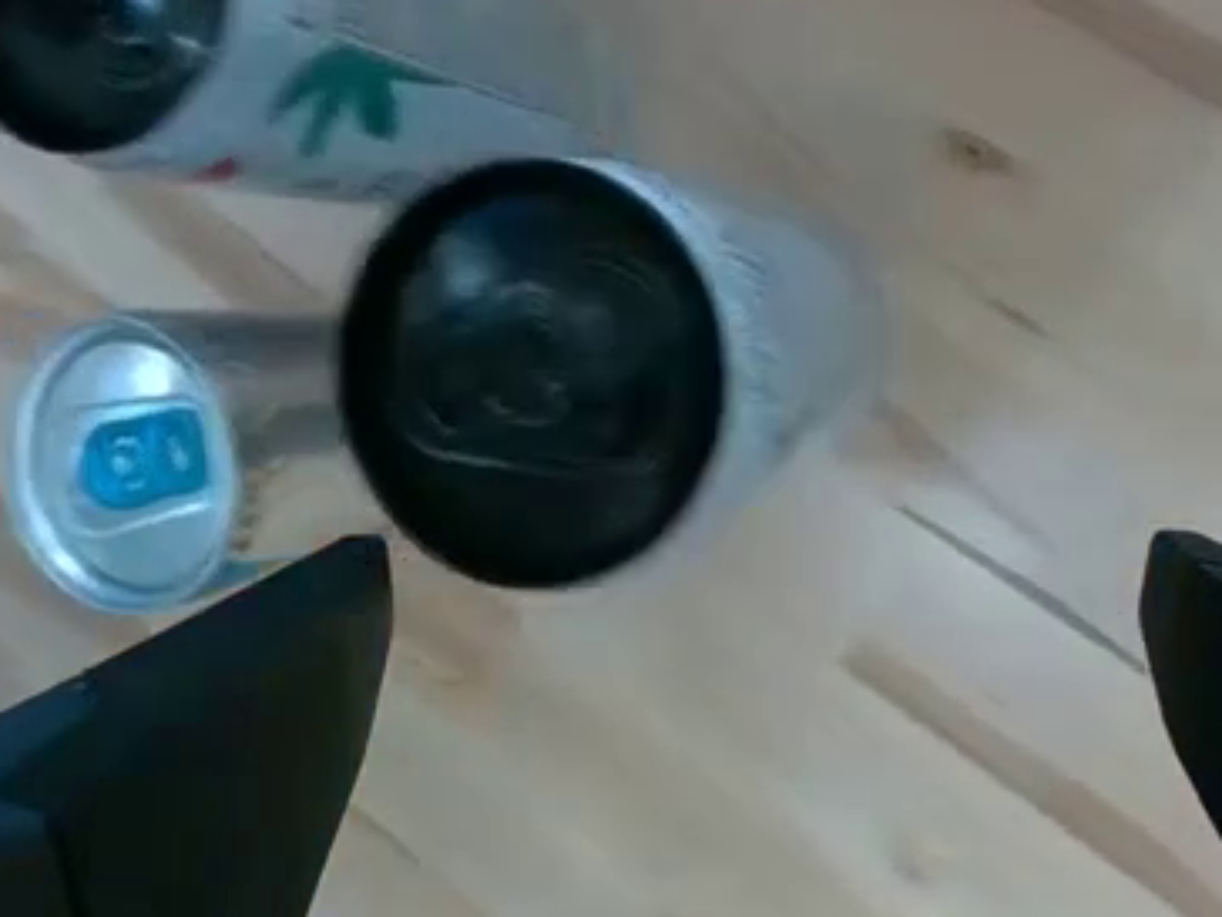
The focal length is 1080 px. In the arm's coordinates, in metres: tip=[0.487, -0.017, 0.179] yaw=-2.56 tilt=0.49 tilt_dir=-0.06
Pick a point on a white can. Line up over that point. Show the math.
White can: at (213, 31)
Where the gripper would land: (992, 432)
Offset right in the image ~ -0.086 m
Offset up in the image ~ 0.066 m
Image right, in the arm's axes = (cos(yaw), sin(yaw)) = (cos(-2.56), sin(-2.56)) = (-0.836, -0.549)
Image up, in the arm's axes = (-sin(yaw), cos(yaw)) = (0.549, -0.836)
Move = offset right * image right + offset up * image up = -0.086 * (-0.836, -0.549) + 0.066 * (0.549, -0.836) = (0.108, -0.008) m
Goal = tip + move = (0.487, -0.017) + (0.108, -0.008) = (0.595, -0.025) m
Length of the move = sqrt(0.108**2 + (-0.008)**2) = 0.108 m
Lined up to begin with (within 0.02 m)? 0.108 >= 0.02, so no
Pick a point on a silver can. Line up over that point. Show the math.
Silver can: at (186, 485)
Where the gripper would land: (992, 432)
Offset right in the image ~ -0.115 m
Offset up in the image ~ -0.001 m
Image right, in the arm's axes = (cos(yaw), sin(yaw)) = (cos(-2.56), sin(-2.56)) = (-0.836, -0.549)
Image up, in the arm's axes = (-sin(yaw), cos(yaw)) = (0.549, -0.836)
Move = offset right * image right + offset up * image up = -0.115 * (-0.836, -0.549) + (-0.001) * (0.549, -0.836) = (0.096, 0.064) m
Goal = tip + move = (0.487, -0.017) + (0.096, 0.064) = (0.583, 0.047) m
Length of the move = sqrt(0.096**2 + 0.064**2) = 0.115 m
Lined up to begin with (within 0.02 m)? 0.115 >= 0.02, so no
